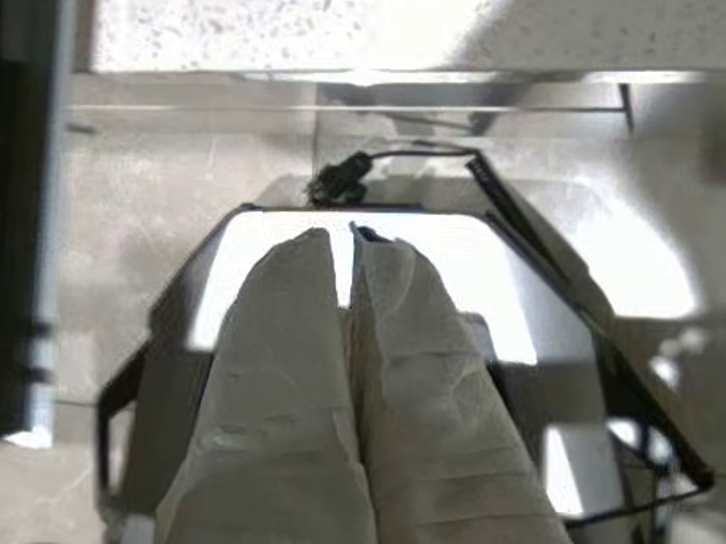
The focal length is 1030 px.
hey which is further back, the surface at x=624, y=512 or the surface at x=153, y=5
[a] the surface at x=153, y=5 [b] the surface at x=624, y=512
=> b
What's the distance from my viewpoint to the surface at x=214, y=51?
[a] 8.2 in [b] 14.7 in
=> b
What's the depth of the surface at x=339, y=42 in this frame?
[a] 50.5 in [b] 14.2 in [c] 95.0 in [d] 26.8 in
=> b
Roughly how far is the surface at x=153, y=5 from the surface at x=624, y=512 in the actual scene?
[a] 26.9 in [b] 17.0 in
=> a
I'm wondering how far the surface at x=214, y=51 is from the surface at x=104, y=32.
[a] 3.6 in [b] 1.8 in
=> b
